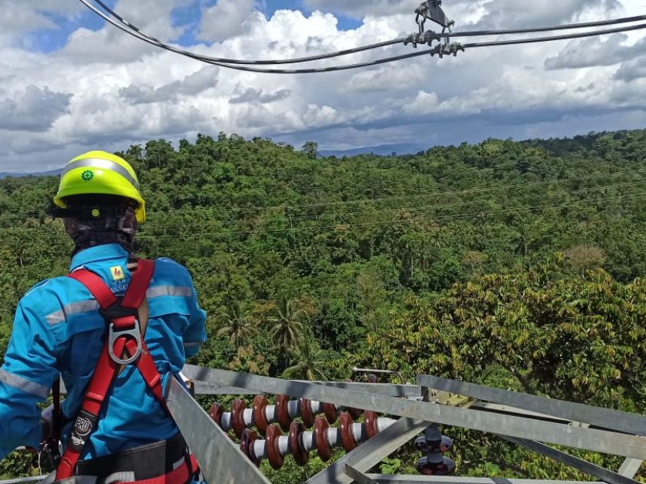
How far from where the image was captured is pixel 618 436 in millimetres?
1784

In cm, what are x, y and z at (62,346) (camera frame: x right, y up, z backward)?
(-82, -33, -200)

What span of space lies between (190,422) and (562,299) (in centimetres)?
1376

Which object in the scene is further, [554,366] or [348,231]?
[348,231]

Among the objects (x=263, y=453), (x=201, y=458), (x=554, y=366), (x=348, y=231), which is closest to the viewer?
(x=201, y=458)

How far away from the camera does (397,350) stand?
15915 mm

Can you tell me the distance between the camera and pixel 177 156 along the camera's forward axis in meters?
78.5

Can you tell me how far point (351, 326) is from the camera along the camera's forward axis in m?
37.7

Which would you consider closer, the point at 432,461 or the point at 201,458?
the point at 201,458

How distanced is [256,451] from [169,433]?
20.9 inches

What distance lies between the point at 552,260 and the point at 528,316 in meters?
3.70

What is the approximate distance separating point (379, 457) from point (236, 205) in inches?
2610

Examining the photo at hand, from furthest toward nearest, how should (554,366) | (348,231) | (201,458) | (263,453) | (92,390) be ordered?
(348,231) > (554,366) > (263,453) > (92,390) > (201,458)

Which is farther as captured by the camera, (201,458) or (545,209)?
(545,209)

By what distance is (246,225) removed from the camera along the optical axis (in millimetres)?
62574

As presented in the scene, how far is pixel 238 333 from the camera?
36.4m

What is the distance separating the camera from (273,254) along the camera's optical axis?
5367 cm

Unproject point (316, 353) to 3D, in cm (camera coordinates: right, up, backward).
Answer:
(-35, -577, -3296)

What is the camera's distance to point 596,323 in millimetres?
13168

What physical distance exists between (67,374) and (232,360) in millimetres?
32654

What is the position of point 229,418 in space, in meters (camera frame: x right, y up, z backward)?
(-0.41, -0.78, -2.82)

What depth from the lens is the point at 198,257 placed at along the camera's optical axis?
5638 centimetres

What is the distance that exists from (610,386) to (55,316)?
13131 millimetres
